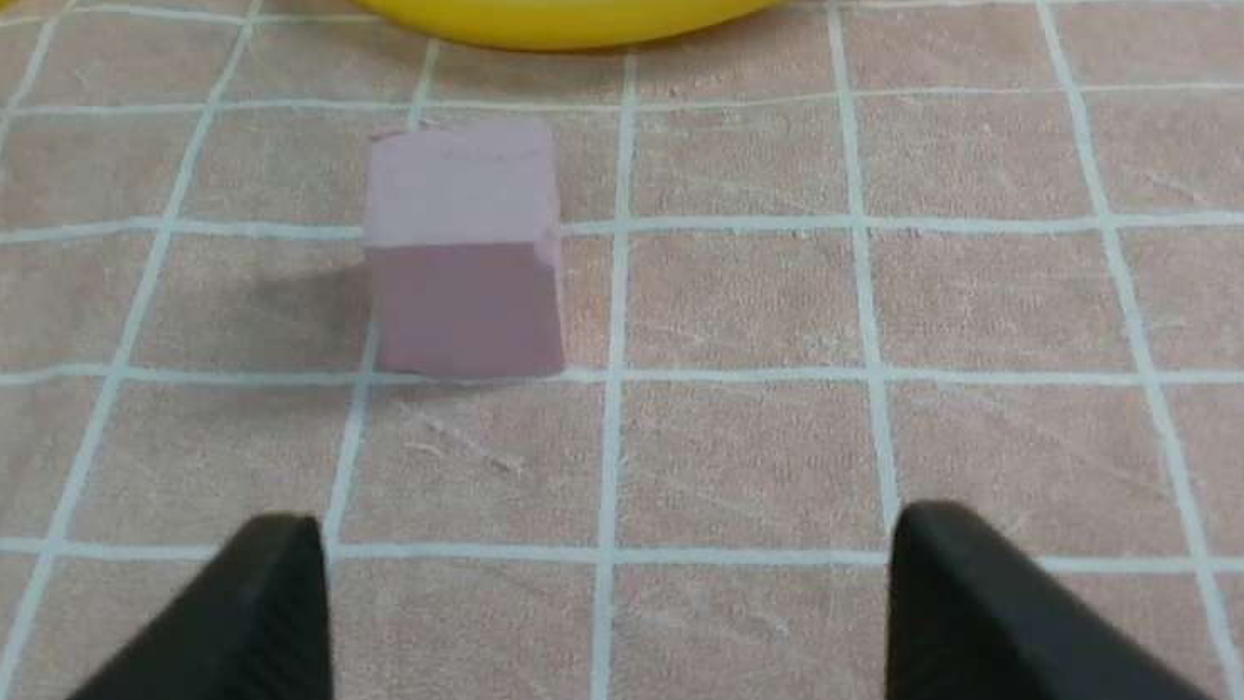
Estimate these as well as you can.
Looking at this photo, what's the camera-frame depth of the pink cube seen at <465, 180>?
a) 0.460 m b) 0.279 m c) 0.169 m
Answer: b)
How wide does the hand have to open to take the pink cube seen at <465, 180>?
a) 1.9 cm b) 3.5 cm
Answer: b)
